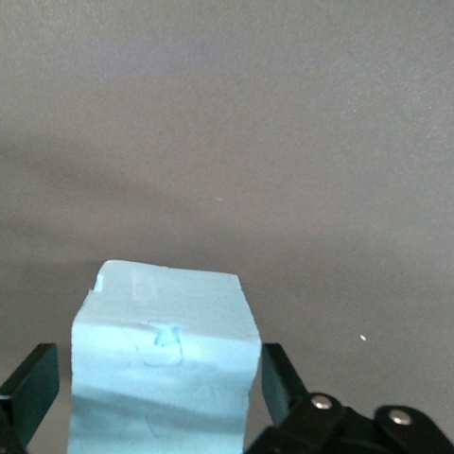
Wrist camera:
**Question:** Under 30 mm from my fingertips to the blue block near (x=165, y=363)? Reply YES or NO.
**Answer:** NO

